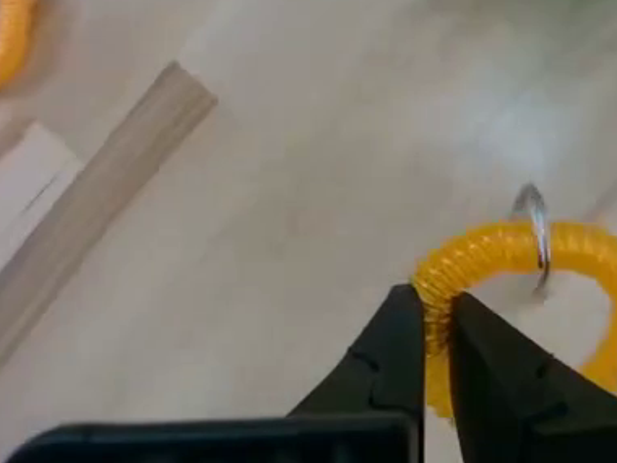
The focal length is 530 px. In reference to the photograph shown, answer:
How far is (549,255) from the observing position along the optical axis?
101 mm

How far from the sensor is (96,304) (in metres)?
0.246

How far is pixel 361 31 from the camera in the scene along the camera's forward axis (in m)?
0.216

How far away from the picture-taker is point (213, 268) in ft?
0.783

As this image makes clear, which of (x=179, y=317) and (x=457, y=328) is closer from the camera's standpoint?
(x=457, y=328)

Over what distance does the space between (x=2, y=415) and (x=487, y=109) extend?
25.3cm

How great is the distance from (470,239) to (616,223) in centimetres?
15.5

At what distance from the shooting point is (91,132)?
235mm

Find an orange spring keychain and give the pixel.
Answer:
[606,281]

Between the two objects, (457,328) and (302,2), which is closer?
(457,328)

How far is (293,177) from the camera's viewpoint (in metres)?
0.229

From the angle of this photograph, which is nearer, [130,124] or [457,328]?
[457,328]

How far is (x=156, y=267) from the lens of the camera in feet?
0.791

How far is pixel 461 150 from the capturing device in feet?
0.720

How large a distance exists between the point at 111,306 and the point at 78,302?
1.4 centimetres

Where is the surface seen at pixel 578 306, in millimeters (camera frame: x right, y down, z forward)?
(123, 34, 225)

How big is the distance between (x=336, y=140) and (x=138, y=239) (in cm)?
9.5

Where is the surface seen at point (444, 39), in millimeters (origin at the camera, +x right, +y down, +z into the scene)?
(57, -81, 213)
